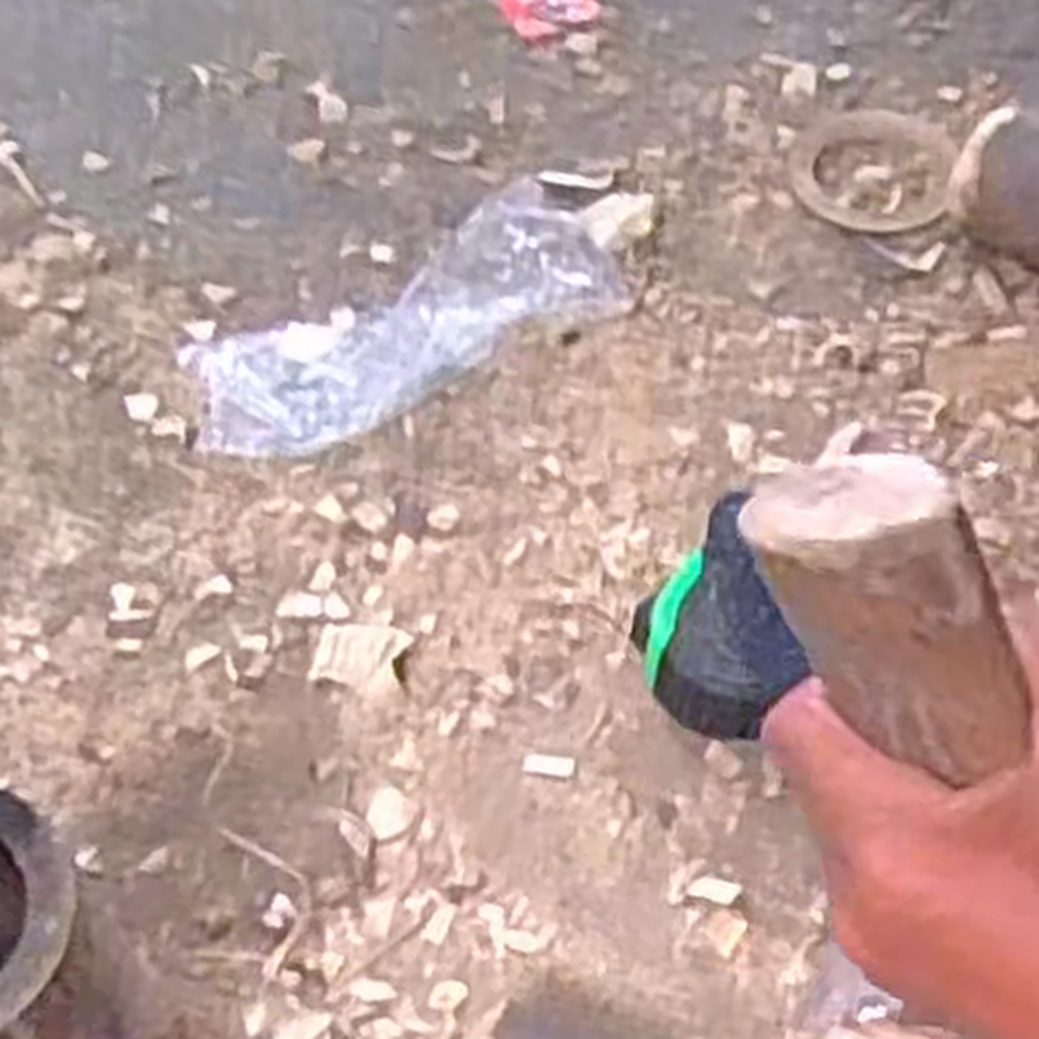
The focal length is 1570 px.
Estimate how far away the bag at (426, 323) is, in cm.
78.8
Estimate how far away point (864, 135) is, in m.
0.863
